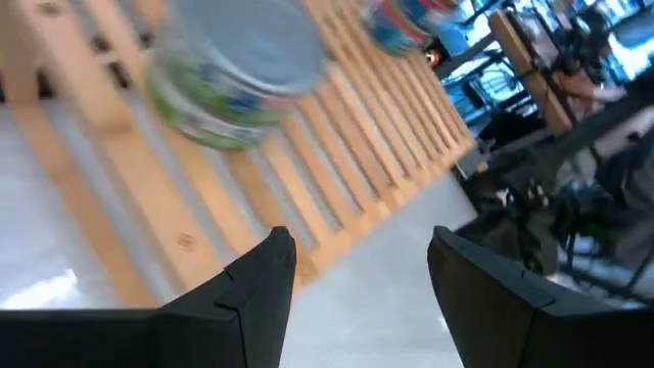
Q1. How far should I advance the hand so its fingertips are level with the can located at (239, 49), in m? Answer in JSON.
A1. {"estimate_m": 0.071}

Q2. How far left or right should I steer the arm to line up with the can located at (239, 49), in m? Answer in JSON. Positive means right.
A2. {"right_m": -0.053}

